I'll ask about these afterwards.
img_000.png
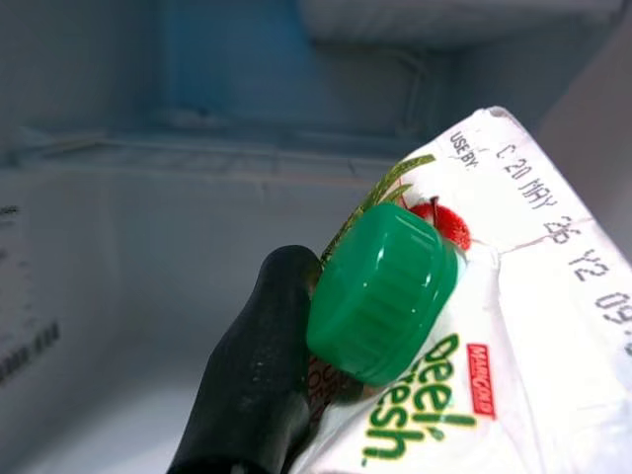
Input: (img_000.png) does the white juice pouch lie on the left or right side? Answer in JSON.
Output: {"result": "right"}
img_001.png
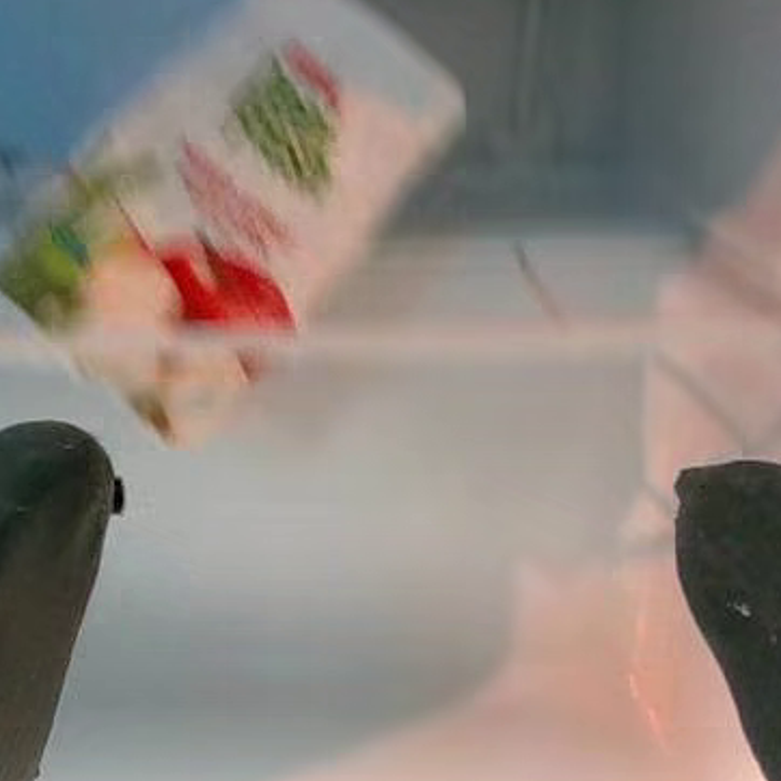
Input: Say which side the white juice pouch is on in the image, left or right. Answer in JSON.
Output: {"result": "left"}
